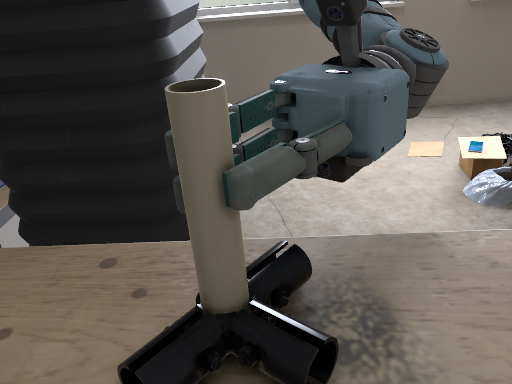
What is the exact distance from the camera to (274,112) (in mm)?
302

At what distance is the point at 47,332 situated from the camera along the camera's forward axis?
29.4 centimetres

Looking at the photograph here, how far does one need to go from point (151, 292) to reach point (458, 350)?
0.658 feet

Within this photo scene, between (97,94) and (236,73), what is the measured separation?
304.7 centimetres

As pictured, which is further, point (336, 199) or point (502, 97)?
point (502, 97)

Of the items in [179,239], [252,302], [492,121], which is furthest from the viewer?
[492,121]

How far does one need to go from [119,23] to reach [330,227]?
1.642 meters

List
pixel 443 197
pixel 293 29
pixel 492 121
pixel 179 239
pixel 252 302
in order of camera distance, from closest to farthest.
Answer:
pixel 252 302 < pixel 179 239 < pixel 443 197 < pixel 492 121 < pixel 293 29

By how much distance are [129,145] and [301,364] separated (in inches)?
18.86

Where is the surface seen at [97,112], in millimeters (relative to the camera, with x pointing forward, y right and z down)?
(612, -213, -107)

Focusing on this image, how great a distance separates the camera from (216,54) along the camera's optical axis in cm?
349.0

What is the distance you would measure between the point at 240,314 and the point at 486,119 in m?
3.413

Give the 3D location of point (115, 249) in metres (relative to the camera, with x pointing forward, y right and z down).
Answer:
(0.377, -0.117, 0.048)

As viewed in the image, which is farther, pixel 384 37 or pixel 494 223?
pixel 494 223

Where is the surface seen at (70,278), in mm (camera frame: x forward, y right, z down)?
(346, -141, 66)

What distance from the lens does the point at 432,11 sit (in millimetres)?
3270

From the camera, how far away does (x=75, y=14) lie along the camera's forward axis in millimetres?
561

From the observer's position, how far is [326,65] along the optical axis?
0.333m

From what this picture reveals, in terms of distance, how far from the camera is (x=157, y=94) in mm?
622

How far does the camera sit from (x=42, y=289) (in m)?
0.336

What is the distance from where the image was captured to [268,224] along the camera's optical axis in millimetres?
2146

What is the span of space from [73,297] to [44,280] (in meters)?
0.038

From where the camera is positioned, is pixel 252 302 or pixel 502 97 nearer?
pixel 252 302
